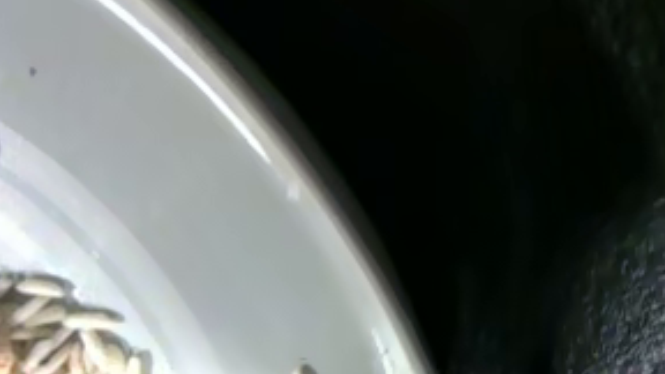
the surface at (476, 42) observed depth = 7.9 centimetres
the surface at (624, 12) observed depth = 7.3 centimetres
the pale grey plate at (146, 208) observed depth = 9.8 centimetres
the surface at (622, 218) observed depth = 8.0 centimetres
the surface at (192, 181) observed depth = 9.5 centimetres
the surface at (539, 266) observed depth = 8.5 centimetres
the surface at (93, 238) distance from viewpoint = 10.2 centimetres
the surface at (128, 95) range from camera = 9.4 centimetres
